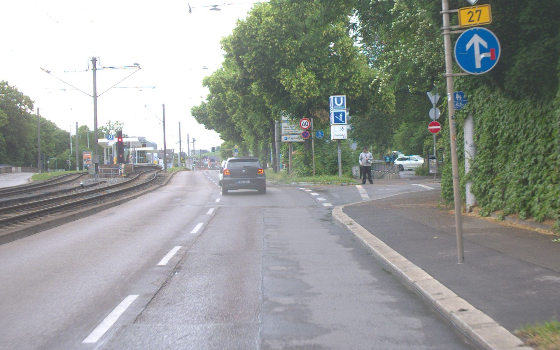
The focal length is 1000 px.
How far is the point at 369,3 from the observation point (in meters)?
32.6

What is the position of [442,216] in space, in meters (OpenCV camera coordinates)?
(3.59, 0.98, 21.83)

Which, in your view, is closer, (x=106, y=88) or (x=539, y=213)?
(x=539, y=213)

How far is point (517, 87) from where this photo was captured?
18.3 m

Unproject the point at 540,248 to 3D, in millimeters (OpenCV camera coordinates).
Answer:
(3797, 1105, 14496)

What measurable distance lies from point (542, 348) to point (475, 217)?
1322cm

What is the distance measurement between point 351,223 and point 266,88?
41.8 meters

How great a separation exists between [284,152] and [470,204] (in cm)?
5386

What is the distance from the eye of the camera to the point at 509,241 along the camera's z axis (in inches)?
616

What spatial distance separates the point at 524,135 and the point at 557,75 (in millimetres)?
2774

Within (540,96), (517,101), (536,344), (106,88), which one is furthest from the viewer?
(106,88)

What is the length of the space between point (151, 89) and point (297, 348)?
5593cm

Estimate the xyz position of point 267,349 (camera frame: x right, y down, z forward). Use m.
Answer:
(-0.08, 1.44, 8.16)

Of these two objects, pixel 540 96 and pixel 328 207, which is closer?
pixel 540 96

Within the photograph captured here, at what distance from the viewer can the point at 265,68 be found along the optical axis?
53.5 metres

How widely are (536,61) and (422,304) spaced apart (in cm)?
668

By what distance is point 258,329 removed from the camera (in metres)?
9.09

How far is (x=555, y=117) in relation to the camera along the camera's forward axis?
17.1 metres

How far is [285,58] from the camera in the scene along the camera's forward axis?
5337cm

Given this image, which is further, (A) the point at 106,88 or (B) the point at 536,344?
(A) the point at 106,88

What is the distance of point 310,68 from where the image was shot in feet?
172

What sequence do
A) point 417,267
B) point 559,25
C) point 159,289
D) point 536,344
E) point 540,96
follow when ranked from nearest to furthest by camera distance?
point 536,344, point 159,289, point 417,267, point 559,25, point 540,96

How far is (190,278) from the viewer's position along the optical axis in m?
13.0
